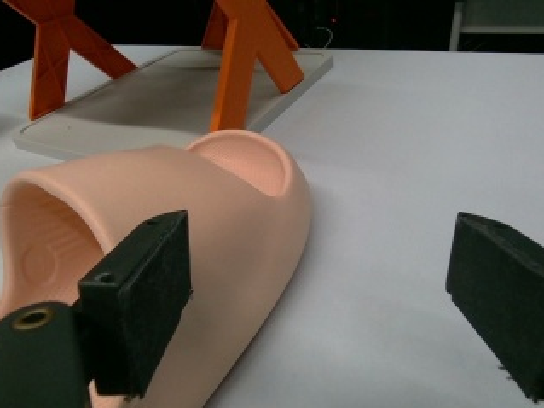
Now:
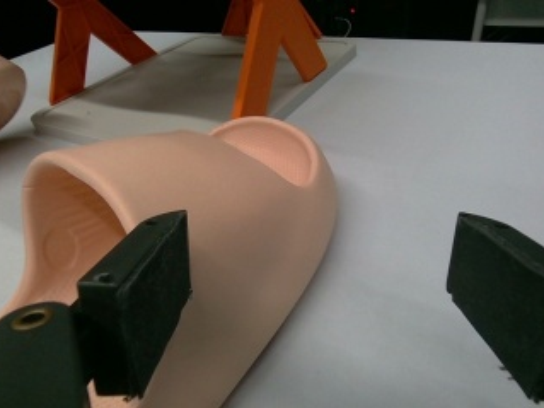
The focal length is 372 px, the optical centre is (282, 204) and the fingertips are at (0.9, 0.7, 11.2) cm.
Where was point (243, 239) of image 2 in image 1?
[219, 249]
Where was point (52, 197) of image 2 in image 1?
[29, 214]
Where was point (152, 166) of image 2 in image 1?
[127, 182]
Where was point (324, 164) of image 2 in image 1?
[299, 174]
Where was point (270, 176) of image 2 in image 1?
[244, 188]
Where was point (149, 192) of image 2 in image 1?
[125, 207]
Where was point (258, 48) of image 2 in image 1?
[234, 62]
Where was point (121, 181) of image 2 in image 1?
[98, 198]
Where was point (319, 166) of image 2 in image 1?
[293, 176]
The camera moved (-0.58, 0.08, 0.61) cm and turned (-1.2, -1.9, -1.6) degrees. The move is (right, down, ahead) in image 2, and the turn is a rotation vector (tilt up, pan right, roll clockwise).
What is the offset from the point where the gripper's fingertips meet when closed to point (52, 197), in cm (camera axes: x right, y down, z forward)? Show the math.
Match in image 1: (29, 214)
Lens distortion: small
Corrected for the turn = (29, 214) rotated by (1.2, 1.9, 1.6) degrees = (47, 199)
Shift in x = 47 - 52 = -5 px, too small to triangulate
Estimated depth ≈ 15.1 cm
Right of the camera ≈ -9.5 cm
Down from the camera ≈ -0.3 cm
From the fingertips = (right, down, depth) - fingertips = (-9.5, -0.3, 15.1) - (0.9, 0.7, 11.2) = (-10.4, -1.0, 3.9) cm
Would the fingertips close on that exact spot? no
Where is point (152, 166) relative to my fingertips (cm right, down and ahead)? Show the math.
Match in image 1: (127, 182)
Lens distortion: small
Corrected for the turn = (127, 182) rotated by (1.2, 1.9, 1.6) degrees = (142, 170)
Shift in x = 142 - 152 = -10 px
Pixels from centre = 142 - 282 = -140 px
Depth = (focal length * move right - pixels from centre * move ahead) / shift = (372 * (-0.58) - (-140) * 0.61) / (-10) = (-215.76 - (-85.4)) / (-10) = -130.36 / (-10) = 13.0 cm
Right of the camera = (x - centre x) * depth / focal length = (152 - 282) * 13.0 / 372 = -4.5 cm
Down from the camera = (y - centre y) * depth / focal length = (166 - 204) * 13.0 / 372 = -1.3 cm
From the fingertips = (right, down, depth) - fingertips = (-4.5, -1.3, 13.0) - (0.9, 0.7, 11.2) = (-5.4, -2.0, 1.8) cm
Would the fingertips close on that exact spot? no
